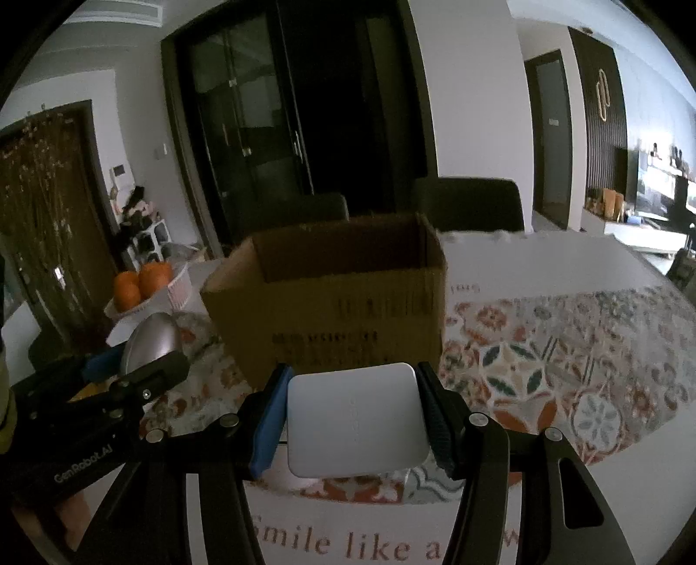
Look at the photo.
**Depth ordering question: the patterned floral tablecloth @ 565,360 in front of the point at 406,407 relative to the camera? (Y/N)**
N.

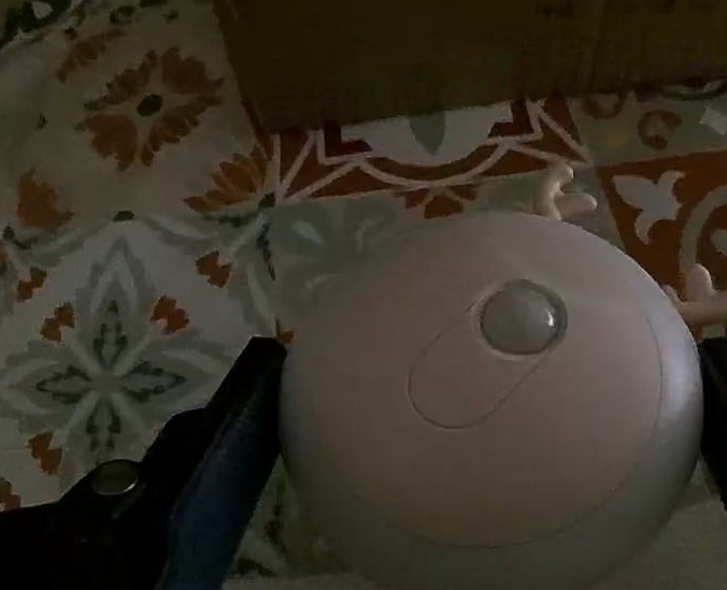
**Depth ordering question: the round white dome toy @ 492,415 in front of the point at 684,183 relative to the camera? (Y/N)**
Y.

